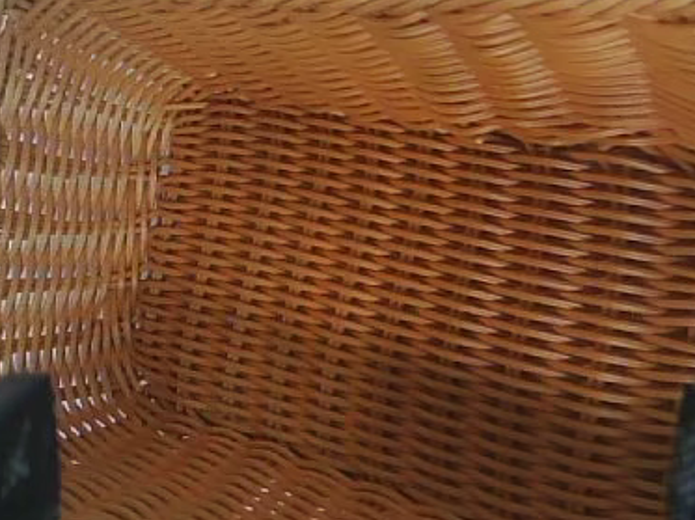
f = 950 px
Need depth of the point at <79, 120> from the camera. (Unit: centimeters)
The camera is 35.3 cm from the point at <79, 120>.
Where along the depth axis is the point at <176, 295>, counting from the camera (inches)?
Somewhere near 14.5 in.
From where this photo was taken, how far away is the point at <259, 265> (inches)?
About 13.7 in from the camera.
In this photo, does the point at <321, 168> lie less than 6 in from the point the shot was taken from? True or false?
false
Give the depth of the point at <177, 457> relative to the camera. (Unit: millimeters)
341 mm.
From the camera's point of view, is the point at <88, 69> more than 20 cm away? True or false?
true
